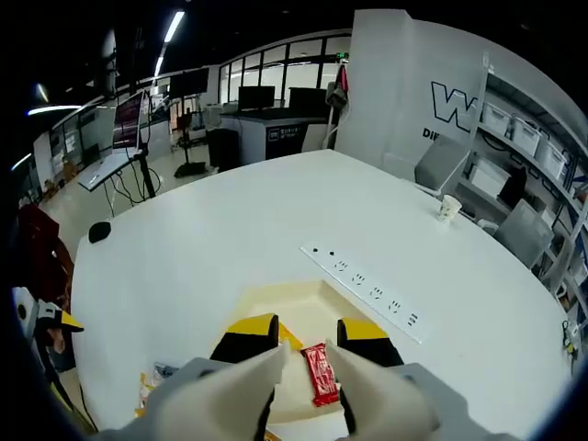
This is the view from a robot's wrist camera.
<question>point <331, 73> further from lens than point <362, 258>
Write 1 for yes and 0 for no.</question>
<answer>1</answer>
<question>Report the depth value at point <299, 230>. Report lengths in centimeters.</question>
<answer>That's 42.3 centimeters.</answer>
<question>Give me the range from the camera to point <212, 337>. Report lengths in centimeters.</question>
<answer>The depth is 22.2 centimeters.</answer>
